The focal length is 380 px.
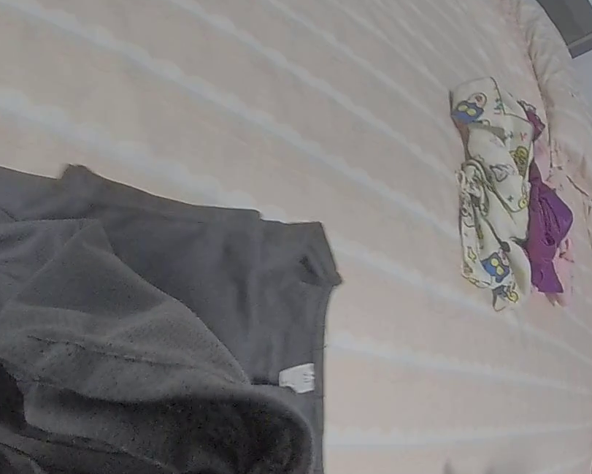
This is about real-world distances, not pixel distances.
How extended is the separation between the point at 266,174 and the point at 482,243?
0.326 m

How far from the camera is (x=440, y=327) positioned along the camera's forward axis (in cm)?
39.3

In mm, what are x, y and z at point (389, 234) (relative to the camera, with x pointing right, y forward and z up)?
(91, 369, 3)

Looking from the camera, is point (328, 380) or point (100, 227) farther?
point (328, 380)

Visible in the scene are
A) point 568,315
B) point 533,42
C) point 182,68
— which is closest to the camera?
point 182,68

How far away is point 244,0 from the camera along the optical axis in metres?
0.327

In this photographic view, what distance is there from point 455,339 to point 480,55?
1.957 ft

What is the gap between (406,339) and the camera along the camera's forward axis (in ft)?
1.161

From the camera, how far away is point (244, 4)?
0.326 m

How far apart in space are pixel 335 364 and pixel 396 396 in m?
0.086

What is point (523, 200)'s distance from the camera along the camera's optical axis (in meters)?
0.467

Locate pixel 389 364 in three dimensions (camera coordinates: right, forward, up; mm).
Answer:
(87, 333, -114)

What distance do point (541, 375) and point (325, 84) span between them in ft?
1.883

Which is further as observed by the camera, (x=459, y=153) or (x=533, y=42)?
(x=533, y=42)

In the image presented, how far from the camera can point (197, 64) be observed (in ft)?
0.905

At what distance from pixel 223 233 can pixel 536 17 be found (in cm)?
127.1

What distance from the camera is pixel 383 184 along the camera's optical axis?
0.382 metres

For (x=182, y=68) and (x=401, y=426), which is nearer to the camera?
(x=182, y=68)

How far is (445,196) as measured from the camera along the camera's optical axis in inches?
17.99

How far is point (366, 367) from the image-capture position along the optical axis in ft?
1.028

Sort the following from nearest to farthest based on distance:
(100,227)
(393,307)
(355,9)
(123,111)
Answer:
(100,227) → (123,111) → (393,307) → (355,9)

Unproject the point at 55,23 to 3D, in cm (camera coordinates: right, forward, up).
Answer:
(-16.2, 20.9, 15.2)

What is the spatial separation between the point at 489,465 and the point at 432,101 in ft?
1.577
